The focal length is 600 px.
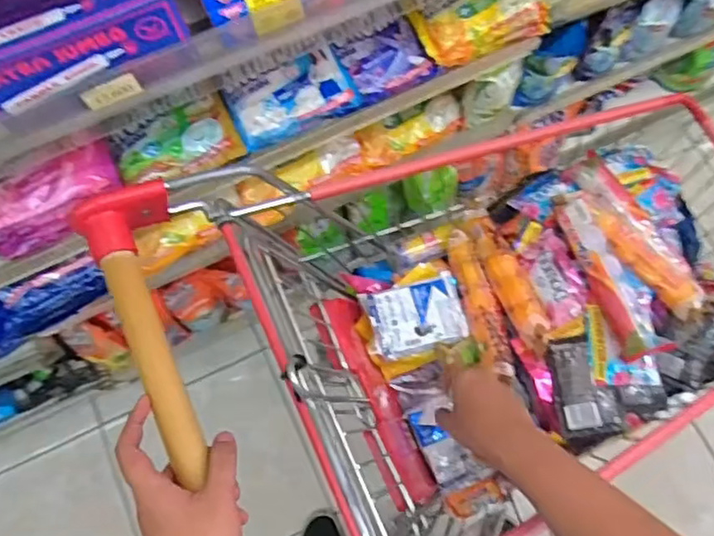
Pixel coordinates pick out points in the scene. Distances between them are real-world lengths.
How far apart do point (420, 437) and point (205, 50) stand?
50.8 centimetres

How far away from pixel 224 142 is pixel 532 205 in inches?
15.94

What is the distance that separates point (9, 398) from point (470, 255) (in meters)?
1.050

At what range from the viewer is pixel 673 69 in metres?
1.462

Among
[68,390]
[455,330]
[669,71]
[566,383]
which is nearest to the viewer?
[566,383]

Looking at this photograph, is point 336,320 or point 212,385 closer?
point 336,320

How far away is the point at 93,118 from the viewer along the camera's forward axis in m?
0.627

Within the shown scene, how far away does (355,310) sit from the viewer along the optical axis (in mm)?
783

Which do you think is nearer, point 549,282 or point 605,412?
point 605,412

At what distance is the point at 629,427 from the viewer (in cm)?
64.1

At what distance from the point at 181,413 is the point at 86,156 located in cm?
44.1

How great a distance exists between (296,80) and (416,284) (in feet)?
1.020

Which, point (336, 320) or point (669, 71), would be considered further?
point (669, 71)

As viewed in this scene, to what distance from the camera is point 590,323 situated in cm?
69.2

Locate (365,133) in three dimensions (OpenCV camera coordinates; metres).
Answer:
(0.015, -0.225, 1.017)

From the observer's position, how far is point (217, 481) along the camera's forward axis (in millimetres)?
422

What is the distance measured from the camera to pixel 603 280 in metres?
0.672

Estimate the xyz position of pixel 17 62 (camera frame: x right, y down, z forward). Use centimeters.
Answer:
(-29.4, -17.8, 53.9)

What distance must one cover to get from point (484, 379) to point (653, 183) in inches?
16.32

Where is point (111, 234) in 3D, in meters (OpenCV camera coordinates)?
(-0.203, -0.028, 0.510)

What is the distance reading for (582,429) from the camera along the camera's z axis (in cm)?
65.1

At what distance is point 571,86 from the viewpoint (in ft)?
3.632

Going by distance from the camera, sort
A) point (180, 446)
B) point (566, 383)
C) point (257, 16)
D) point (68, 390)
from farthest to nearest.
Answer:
point (68, 390) > point (566, 383) > point (257, 16) > point (180, 446)
